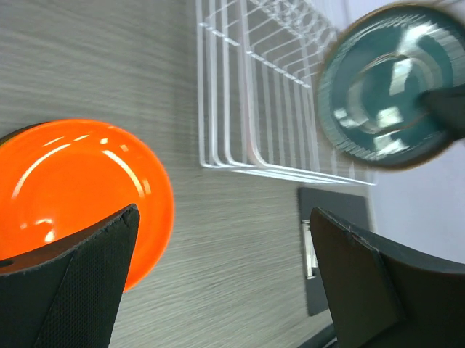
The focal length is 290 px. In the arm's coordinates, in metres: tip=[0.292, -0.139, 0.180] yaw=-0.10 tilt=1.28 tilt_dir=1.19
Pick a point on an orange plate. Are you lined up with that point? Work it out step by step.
Orange plate: at (71, 172)
Where the gripper would land if lowered vertically: (106, 232)
Offset right in the image ≈ -0.041 m
Offset up in the image ≈ 0.048 m
Image right, in the arm's axes = (cos(yaw), sin(yaw)) = (cos(-0.10), sin(-0.10)) = (0.995, -0.100)
Image up, in the arm's axes = (-sin(yaw), cos(yaw)) = (0.100, 0.995)
Move = offset right × image right + offset up × image up = -0.041 × (0.995, -0.100) + 0.048 × (0.100, 0.995) = (-0.036, 0.052) m
Target = tip + move = (0.292, -0.139) + (-0.036, 0.052) = (0.256, -0.087) m
Distance to move = √((-0.036)² + 0.052²) = 0.063 m
Lined up (within 0.02 m)? 0.063 ≥ 0.02, so no
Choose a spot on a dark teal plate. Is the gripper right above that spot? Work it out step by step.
Dark teal plate: at (402, 51)
Where the gripper would land if lowered vertically: (106, 232)
Offset right in the image ≈ 0.138 m
Offset up in the image ≈ 0.141 m
Image right, in the arm's axes = (cos(yaw), sin(yaw)) = (cos(-0.10), sin(-0.10)) = (0.995, -0.100)
Image up, in the arm's axes = (-sin(yaw), cos(yaw)) = (0.100, 0.995)
Move = offset right × image right + offset up × image up = 0.138 × (0.995, -0.100) + 0.141 × (0.100, 0.995) = (0.151, 0.126) m
Target = tip + move = (0.292, -0.139) + (0.151, 0.126) = (0.443, -0.013) m
Distance to move = √(0.151² + 0.126²) = 0.197 m
Lined up (within 0.02 m)? 0.197 ≥ 0.02, so no
